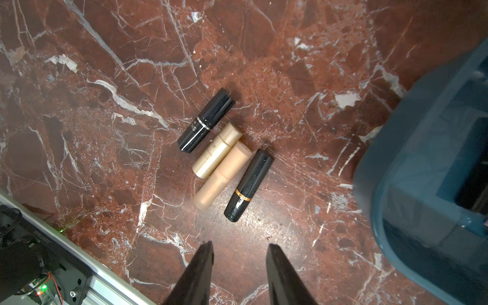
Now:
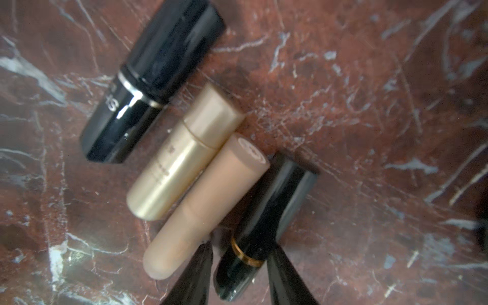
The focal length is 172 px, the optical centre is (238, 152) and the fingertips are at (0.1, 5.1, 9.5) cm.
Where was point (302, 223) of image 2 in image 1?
[271, 186]
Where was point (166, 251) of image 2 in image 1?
[207, 194]
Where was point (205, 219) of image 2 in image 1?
[226, 177]
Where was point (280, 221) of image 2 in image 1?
[257, 178]
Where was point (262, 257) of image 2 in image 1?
[249, 196]
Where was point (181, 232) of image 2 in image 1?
[214, 183]
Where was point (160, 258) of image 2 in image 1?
[203, 198]
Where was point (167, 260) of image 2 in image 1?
[207, 198]
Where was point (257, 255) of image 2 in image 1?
[247, 195]
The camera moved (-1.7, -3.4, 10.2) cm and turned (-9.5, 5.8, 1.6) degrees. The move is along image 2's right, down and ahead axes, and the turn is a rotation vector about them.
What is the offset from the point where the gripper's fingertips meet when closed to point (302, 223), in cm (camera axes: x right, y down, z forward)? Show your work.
Same point in image 1: (271, 186)
Lens distortion: small
Corrected for the turn = (271, 186) rotated by (9.5, -5.8, -1.6) degrees = (253, 156)
Parallax in y = 156 - 223 = -67 px
Pixels from centre = 156 - 152 = 4 px
Depth = (focal length * move down - pixels from centre * move ahead) / parallax = (172 * (-3.4) - 4 * 10.2) / (-67) = (-584.8 - 40.8) / (-67) = -625.6 / (-67) = 9.3 cm
Right of the camera ≈ 3.5 cm
Down from the camera ≈ 3.6 cm
Offset = (right, down, depth) - fingertips = (3.5, 3.6, 9.3) - (0.1, 5.1, 9.5) = (3.4, -1.5, -0.2) cm
Between the fingers? maybe
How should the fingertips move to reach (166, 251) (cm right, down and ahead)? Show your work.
Same point in image 1: (207, 194)
Lens distortion: small
Corrected for the turn = (207, 194) rotated by (9.5, -5.8, -1.6) degrees = (190, 166)
Parallax in y = 166 - 251 = -85 px
Pixels from centre = 166 - 152 = 14 px
Depth = (focal length * move down - pixels from centre * move ahead) / parallax = (172 * (-3.4) - 14 * 10.2) / (-85) = (-584.8 - 142.8) / (-85) = -727.6 / (-85) = 8.6 cm
Right of the camera ≈ -3.6 cm
Down from the camera ≈ 4.6 cm
Offset = (right, down, depth) - fingertips = (-3.6, 4.6, 8.6) - (0.1, 5.1, 9.5) = (-3.7, -0.5, -0.9) cm
Between the fingers? maybe
